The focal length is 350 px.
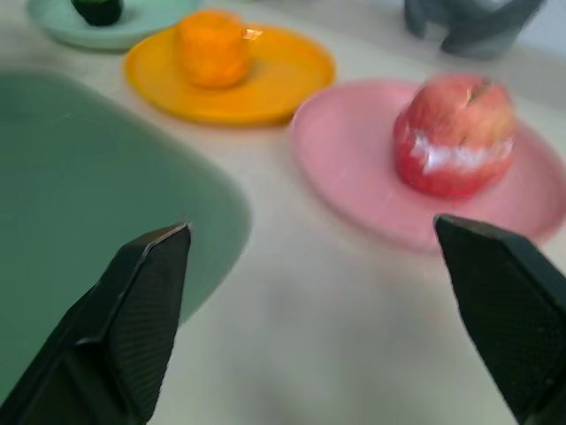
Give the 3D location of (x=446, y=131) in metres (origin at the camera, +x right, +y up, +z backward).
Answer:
(0.104, 0.050, -0.217)

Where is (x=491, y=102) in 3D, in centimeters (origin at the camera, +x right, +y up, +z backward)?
(13.1, 6.7, -21.5)

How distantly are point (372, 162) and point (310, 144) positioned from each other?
0.048m

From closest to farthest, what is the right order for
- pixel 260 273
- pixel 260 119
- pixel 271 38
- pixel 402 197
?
pixel 260 273, pixel 402 197, pixel 260 119, pixel 271 38

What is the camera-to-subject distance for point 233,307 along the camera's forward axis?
0.178 m

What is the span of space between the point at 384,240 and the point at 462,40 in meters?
0.356

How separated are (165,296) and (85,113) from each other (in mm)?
268

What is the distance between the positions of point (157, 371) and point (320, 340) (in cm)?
11.1

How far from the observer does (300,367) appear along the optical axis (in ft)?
0.526

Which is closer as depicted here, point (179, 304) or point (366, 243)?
point (179, 304)

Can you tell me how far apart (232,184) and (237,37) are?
151mm

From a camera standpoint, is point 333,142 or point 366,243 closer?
point 366,243

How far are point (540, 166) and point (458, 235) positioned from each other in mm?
209

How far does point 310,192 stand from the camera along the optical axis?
0.241 metres

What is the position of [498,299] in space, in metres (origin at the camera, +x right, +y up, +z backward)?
(0.046, -0.018, -0.072)

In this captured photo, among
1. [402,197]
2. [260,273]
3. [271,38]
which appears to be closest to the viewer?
[260,273]

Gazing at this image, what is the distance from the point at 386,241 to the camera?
215 millimetres

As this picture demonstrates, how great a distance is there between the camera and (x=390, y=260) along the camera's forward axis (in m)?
0.206

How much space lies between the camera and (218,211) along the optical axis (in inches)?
8.78

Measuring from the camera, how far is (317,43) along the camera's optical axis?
438 millimetres

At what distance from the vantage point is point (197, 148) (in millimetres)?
267

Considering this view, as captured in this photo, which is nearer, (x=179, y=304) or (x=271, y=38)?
(x=179, y=304)

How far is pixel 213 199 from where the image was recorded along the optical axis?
0.753 feet
